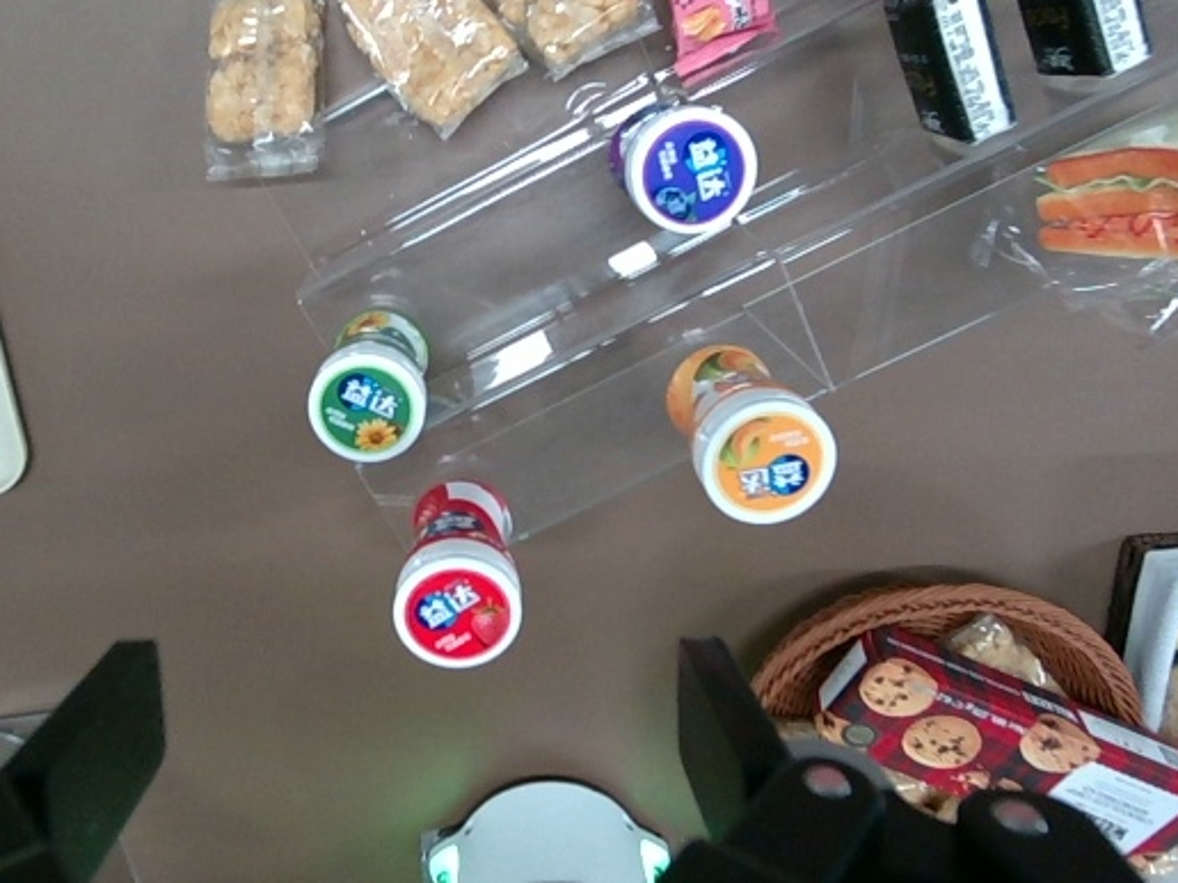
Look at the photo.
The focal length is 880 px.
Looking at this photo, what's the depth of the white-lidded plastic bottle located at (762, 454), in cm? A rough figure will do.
35 cm
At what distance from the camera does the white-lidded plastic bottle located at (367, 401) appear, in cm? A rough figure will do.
41 cm
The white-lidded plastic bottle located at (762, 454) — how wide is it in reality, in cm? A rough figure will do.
5 cm
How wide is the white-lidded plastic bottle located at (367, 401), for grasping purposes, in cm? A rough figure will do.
5 cm
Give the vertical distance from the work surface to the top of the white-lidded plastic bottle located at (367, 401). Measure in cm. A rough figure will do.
17 cm
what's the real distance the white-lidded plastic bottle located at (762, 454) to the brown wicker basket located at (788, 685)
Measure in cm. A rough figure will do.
33 cm
